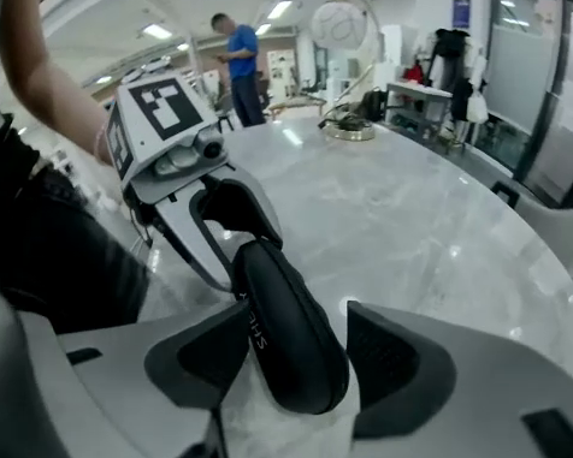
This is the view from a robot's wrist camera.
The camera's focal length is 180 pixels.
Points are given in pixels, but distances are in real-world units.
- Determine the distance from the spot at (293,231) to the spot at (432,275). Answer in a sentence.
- As the crow flies, the spot at (293,231) to the spot at (432,275) is 0.194 meters.
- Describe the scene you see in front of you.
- A glossy, pale grey marbled table fills the middle of a bright indoor room. A gripper with a black-and-white marker on it is holding a dark elongated case with light lettering, close to the dark-tipped jaws at the bottom of the view. In the background, someone stands near some furniture, with bags and clothing hanging on the right.
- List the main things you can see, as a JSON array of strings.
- ["gripper with a black-and-white marker", "dark elongated case", "glossy grey table", "standing person", "person's arm", "ceiling lights", "hanging bags and clothing", "glass panels"]
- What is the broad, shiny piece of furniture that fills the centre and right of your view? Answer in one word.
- Table
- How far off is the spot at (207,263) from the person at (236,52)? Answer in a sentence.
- Measured point to point, the person at (236,52) and the spot at (207,263) are 2.075 meters apart.
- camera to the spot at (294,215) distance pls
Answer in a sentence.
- The camera sees the spot at (294,215) at a depth of 0.279 meters.
